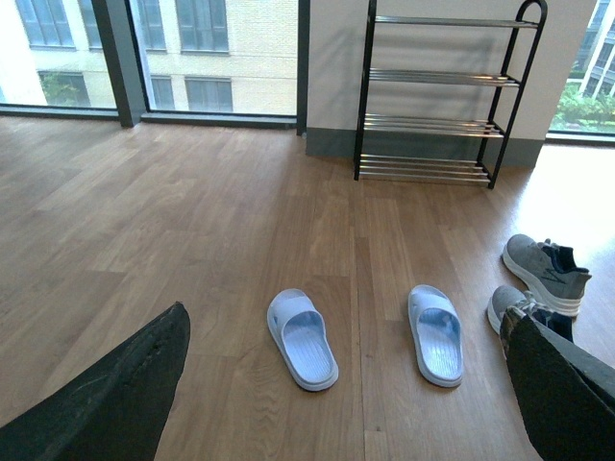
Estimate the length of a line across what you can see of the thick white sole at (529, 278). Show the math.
True size ≈ 19.9 cm
Endpoints: (503, 259), (577, 314)
Apparent size = sqrt((577 - 503)^2 + (314 - 259)^2) = 92 px
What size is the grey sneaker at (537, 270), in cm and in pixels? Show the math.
True size ≈ 19.0 cm
Endpoints: (502, 257), (584, 287)
Apparent size = sqrt((584 - 502)^2 + (287 - 257)^2) = 87 px
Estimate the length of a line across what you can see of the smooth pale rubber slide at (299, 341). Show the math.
True size ≈ 9.6 cm
Endpoints: (281, 351), (325, 329)
Apparent size = sqrt((325 - 281)^2 + (351 - 329)^2) = 49 px
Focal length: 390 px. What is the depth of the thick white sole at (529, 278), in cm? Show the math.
Depth = focal length * true size / apparent size = 390 * 19.9 / 92 = 84.4 cm
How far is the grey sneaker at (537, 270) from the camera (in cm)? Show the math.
Depth = focal length * true size / apparent size = 390 * 19.0 / 87 = 85.2 cm
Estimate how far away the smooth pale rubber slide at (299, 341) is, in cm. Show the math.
Depth = focal length * true size / apparent size = 390 * 9.6 / 49 = 76.4 cm
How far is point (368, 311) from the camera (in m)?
0.806
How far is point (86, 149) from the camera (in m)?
1.591
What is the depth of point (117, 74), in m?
1.819
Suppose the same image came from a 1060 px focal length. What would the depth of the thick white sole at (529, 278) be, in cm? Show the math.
Depth = focal length * true size / apparent size = 1060 * 19.9 / 92 = 229.3 cm
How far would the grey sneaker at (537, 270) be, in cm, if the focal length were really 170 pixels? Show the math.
Depth = focal length * true size / apparent size = 170 * 19.0 / 87 = 37.1 cm
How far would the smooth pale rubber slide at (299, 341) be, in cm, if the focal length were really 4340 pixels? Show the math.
Depth = focal length * true size / apparent size = 4340 * 9.6 / 49 = 850.3 cm
